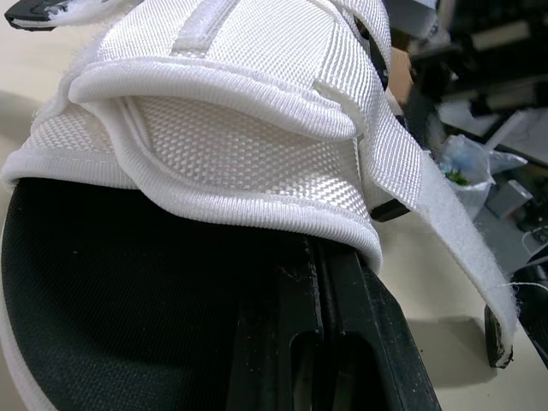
Q: What distance separates the spot at pixel (321, 113) from the camera?
A: From the lens, the spot at pixel (321, 113) is about 6.7 cm away.
Q: Camera distance of the spot at pixel (127, 99)?
A: From the lens, the spot at pixel (127, 99) is about 6.9 cm away.
Q: What is the depth value of the spot at pixel (176, 43)?
A: From the look of it, the spot at pixel (176, 43) is 6.6 cm from the camera.
Q: Let me know the depth of the spot at pixel (233, 15).
A: Seen from the camera, the spot at pixel (233, 15) lies at a depth of 7.1 cm.
Q: What distance separates the spot at pixel (127, 99) from the spot at pixel (321, 113)?
A: The real-world distance between the spot at pixel (127, 99) and the spot at pixel (321, 113) is approximately 4.0 cm.
Q: What distance is the spot at pixel (298, 177) from the camera at?
A: The estimated depth of the spot at pixel (298, 177) from the camera is 6.6 cm.
Q: How far does the camera sit from the spot at pixel (230, 103)?
A: Relative to the camera, the spot at pixel (230, 103) sits at a depth of 6.2 cm.
